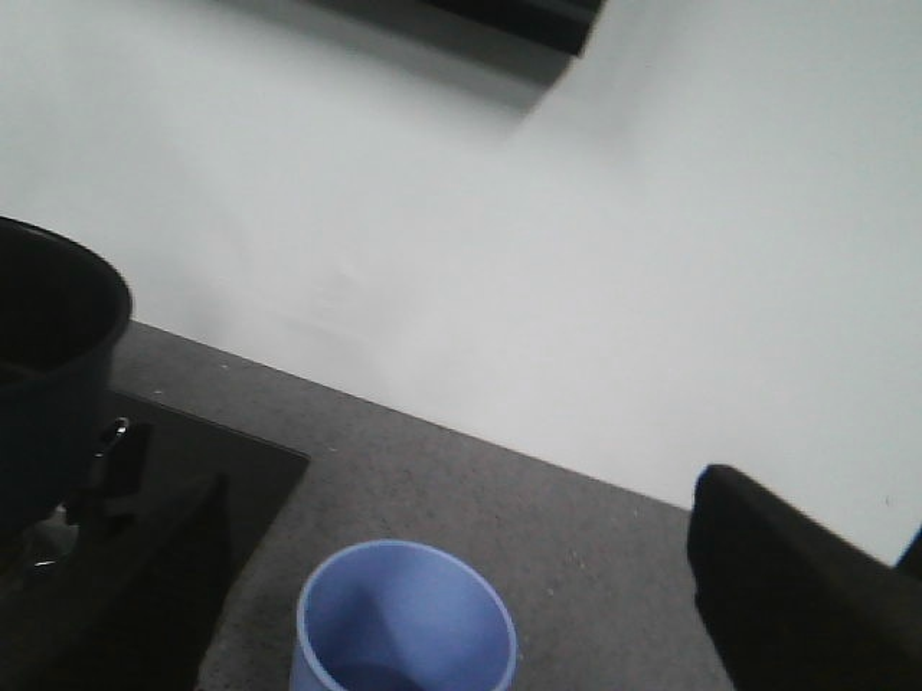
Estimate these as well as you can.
Say the move that gets the fingers lined up with the blue cup. I need it in mm.
28 millimeters to the left, 152 millimeters down
What's the z-distance of the blue cup from the camera, in mm?
307 millimeters
